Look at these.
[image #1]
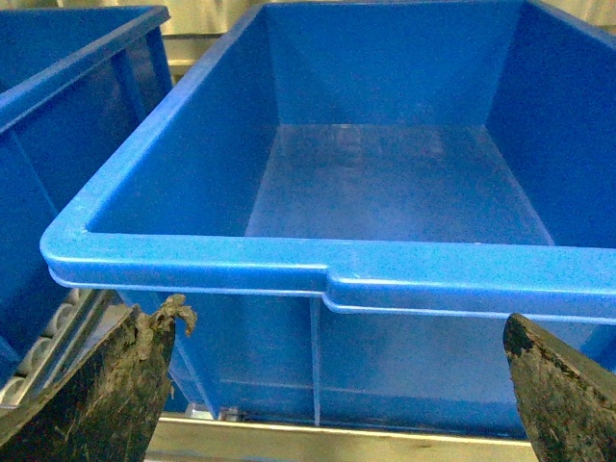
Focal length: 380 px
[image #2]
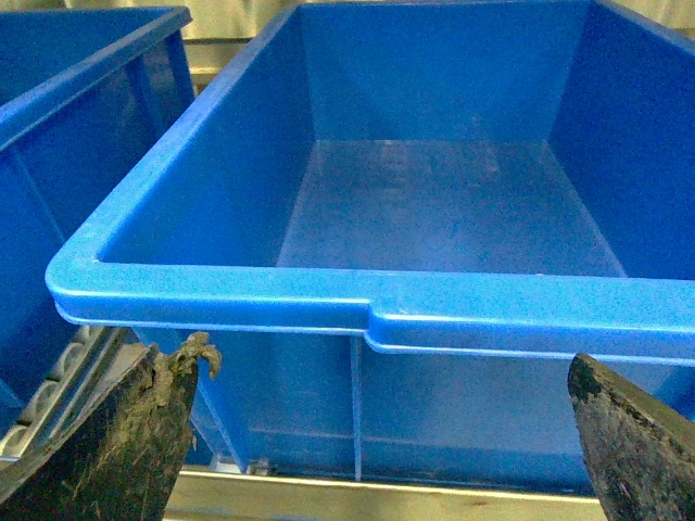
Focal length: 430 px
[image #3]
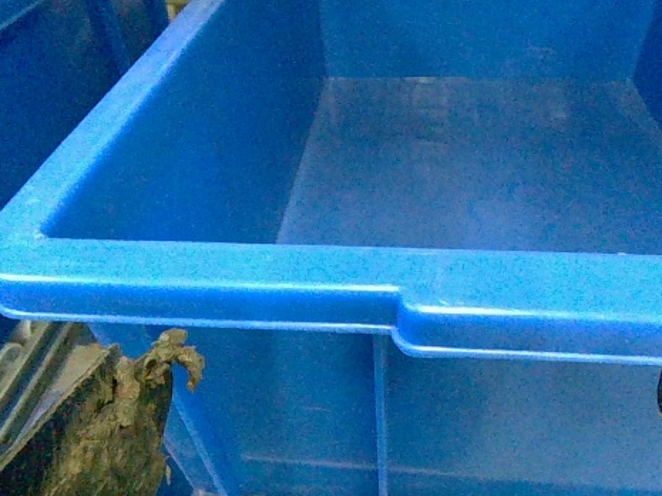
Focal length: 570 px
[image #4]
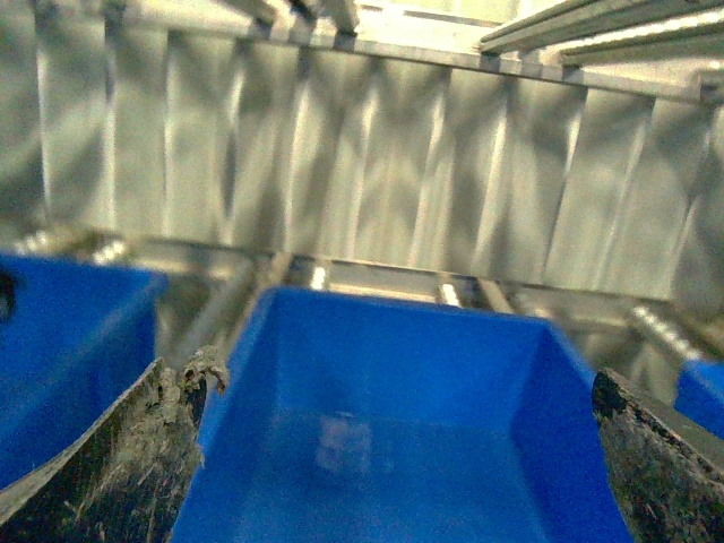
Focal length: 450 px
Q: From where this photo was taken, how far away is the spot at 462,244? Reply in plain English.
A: Maybe 982 millimeters.
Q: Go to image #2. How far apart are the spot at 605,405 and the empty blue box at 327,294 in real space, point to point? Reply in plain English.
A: Best guess: 77 millimeters.
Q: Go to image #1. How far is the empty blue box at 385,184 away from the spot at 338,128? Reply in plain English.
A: Around 153 millimeters, point to point.
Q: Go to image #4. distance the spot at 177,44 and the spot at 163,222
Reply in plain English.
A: About 367 millimeters apart.
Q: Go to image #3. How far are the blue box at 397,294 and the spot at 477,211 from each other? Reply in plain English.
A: ~309 millimeters
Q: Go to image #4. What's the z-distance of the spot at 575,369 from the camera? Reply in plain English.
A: I'd estimate 510 millimeters.
